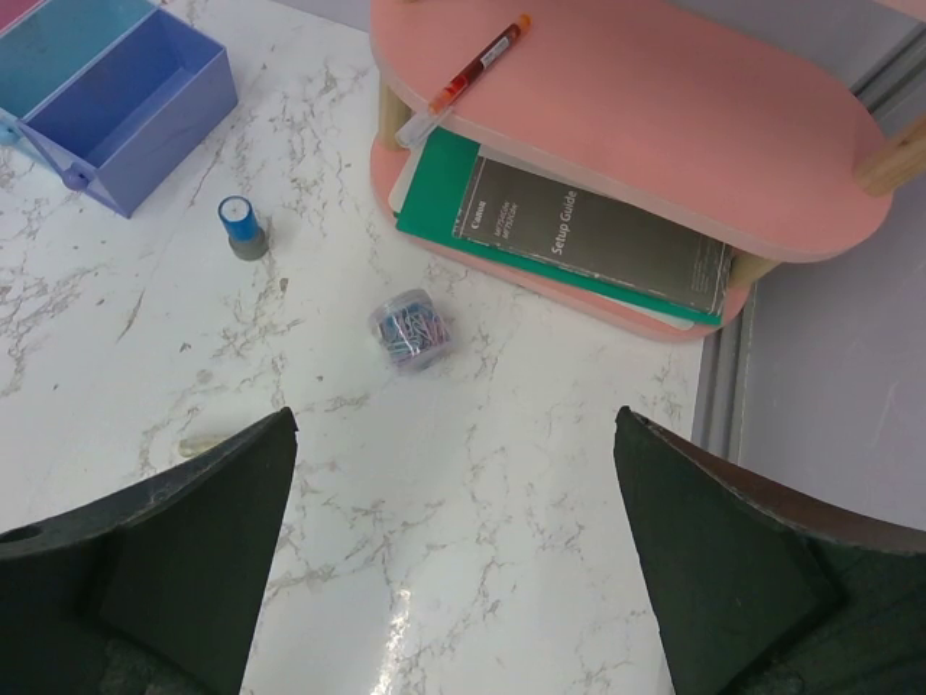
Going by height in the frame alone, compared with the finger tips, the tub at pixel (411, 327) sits higher.
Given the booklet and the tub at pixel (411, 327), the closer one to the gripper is the tub.
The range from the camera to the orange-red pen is 37.3 centimeters.
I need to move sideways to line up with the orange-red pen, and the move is 1.6 centimeters right.
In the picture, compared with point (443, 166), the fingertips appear lower.
